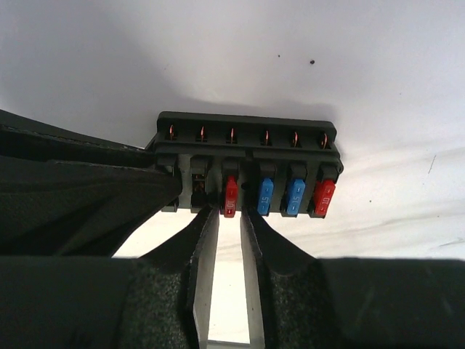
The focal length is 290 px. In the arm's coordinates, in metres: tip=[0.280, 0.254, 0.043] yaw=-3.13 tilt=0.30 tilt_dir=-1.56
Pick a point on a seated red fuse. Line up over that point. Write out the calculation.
Seated red fuse: pixel (230, 195)
Spot straight below the gripper: (223, 210)
Gap right in the image ≈ 0.004 m
Gap up in the image ≈ 0.015 m
Image right, in the arm's axes = (cos(yaw), sin(yaw)) = (cos(-3.13), sin(-3.13)) = (-1.000, -0.012)
Image up, in the arm's axes = (-sin(yaw), cos(yaw)) = (0.012, -1.000)
Move = gap right × image right + gap up × image up = 0.004 × (-1.000, -0.012) + 0.015 × (0.012, -1.000) = (-0.004, -0.015) m
Target = tip + move = (0.280, 0.254) + (-0.004, -0.015) = (0.276, 0.239) m
Length of the move = √((-0.004)² + (-0.015)²) = 0.016 m
Lined up before the move (within 0.02 m)? 0.016 < 0.02, so yes
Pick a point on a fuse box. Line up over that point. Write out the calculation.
Fuse box: pixel (247, 163)
Spot straight below the gripper: (223, 210)
Gap right in the image ≈ 0.012 m
Gap up in the image ≈ 0.026 m
Image right, in the arm's axes = (cos(yaw), sin(yaw)) = (cos(-3.13), sin(-3.13)) = (-1.000, -0.012)
Image up, in the arm's axes = (-sin(yaw), cos(yaw)) = (0.012, -1.000)
Move = gap right × image right + gap up × image up = 0.012 × (-1.000, -0.012) + 0.026 × (0.012, -1.000) = (-0.012, -0.026) m
Target = tip + move = (0.280, 0.254) + (-0.012, -0.026) = (0.268, 0.228) m
Length of the move = √((-0.012)² + (-0.026)²) = 0.029 m
Lined up before the move (within 0.02 m)? 0.029 ≥ 0.02, so no
